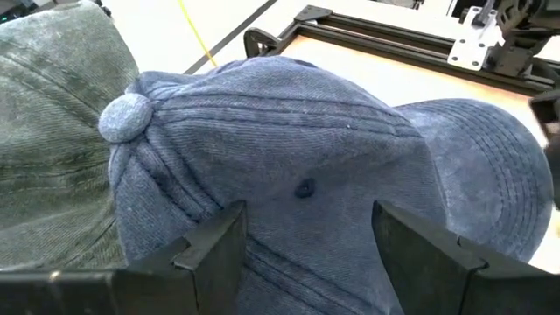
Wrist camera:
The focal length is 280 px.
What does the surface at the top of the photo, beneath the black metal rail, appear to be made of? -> Light-coloured wood
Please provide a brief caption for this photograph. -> Gripper jaws in front of a blue cap
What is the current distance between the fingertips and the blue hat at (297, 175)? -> Around 1.4 cm
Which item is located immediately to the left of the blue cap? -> A greyish-green fabric item
